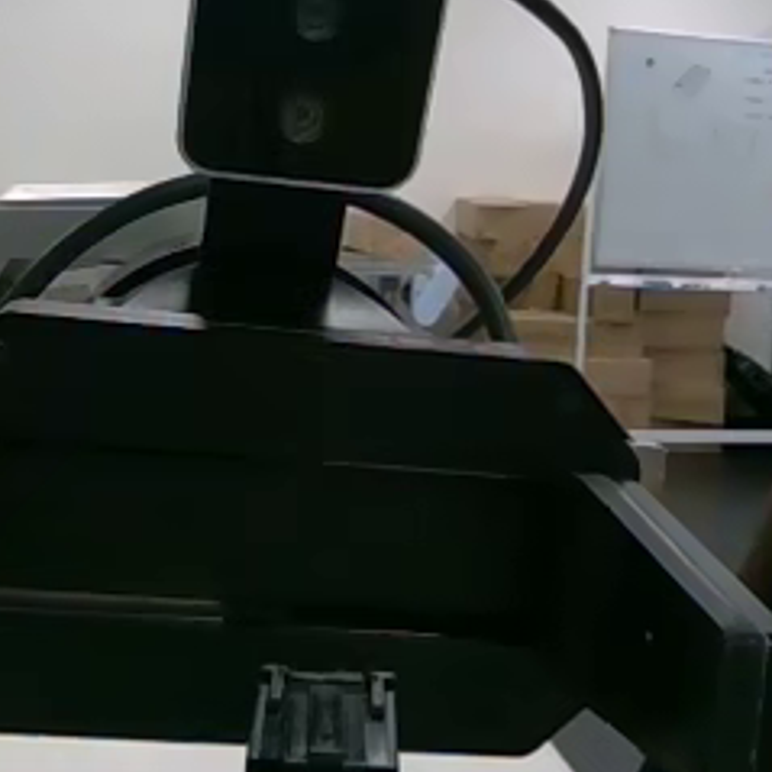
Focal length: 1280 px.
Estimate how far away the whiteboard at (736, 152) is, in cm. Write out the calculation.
Physical size ≈ 93.8 cm
Endpoints: (729, 274), (744, 39)
Apparent size = √((744 − 729)² + (274 − 39)²) = 235 px
Depth = focal length × physical size ÷ apparent size = 1280 × 93.8 ÷ 235 = 510.9 cm
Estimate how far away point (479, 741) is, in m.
0.200
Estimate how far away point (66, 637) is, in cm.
18.8
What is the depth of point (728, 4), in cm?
616.2
